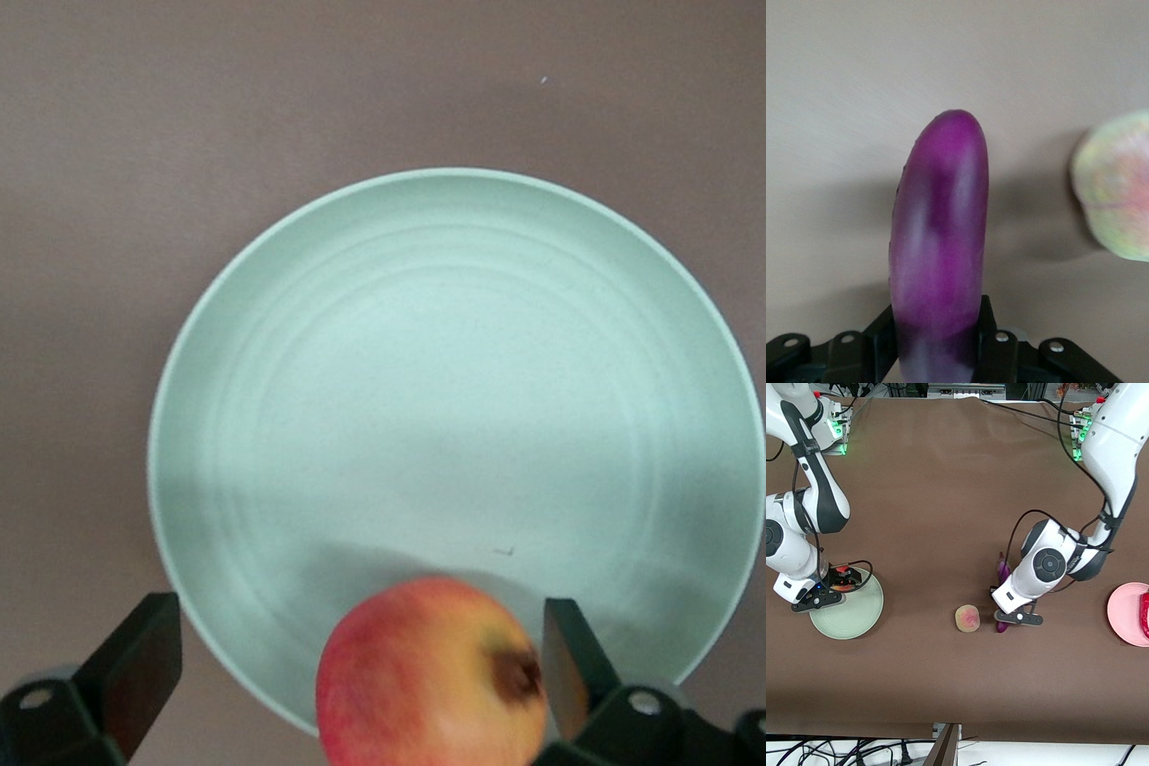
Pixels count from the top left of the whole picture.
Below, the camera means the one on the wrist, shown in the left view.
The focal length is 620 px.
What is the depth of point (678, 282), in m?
0.215
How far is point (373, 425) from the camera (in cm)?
24.8
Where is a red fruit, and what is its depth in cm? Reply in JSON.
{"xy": [427, 671], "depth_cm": 18.6}
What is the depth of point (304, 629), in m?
0.255
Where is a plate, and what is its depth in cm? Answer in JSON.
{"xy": [453, 401], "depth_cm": 24.5}
